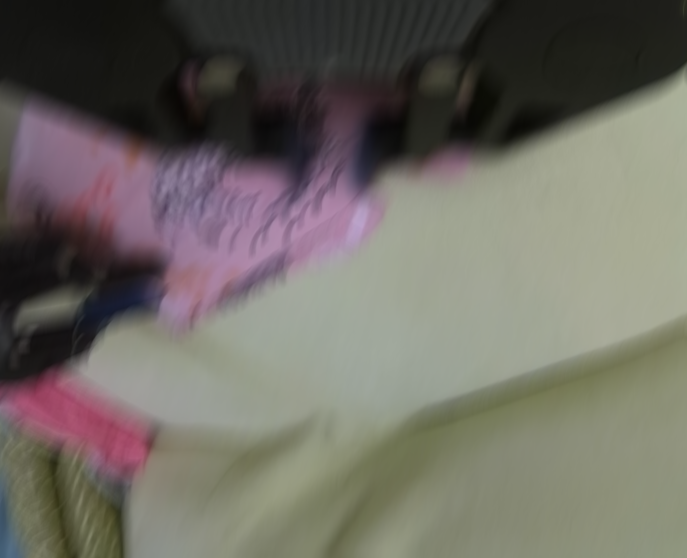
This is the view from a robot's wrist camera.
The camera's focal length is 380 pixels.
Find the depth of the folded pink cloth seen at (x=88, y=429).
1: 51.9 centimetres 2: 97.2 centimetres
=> 1
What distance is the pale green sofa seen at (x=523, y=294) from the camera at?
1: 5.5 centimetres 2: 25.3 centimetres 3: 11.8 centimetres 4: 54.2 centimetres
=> 2
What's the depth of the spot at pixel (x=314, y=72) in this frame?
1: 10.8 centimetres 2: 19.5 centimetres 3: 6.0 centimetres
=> 3
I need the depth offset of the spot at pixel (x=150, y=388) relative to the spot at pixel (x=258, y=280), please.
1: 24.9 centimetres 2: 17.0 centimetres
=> 1
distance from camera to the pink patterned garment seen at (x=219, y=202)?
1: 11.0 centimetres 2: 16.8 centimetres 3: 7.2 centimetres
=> 2
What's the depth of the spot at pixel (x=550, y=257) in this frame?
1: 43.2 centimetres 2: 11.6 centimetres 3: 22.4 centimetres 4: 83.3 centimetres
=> 3
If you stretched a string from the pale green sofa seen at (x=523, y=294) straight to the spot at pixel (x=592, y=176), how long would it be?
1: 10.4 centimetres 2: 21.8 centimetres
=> 1
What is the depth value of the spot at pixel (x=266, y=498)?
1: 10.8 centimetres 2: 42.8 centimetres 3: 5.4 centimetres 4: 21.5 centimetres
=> 2
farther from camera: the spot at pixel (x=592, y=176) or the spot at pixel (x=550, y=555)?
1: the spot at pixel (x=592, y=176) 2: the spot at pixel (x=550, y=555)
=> 2
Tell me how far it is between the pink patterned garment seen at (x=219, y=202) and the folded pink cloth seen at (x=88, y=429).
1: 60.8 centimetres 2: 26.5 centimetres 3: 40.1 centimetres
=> 1
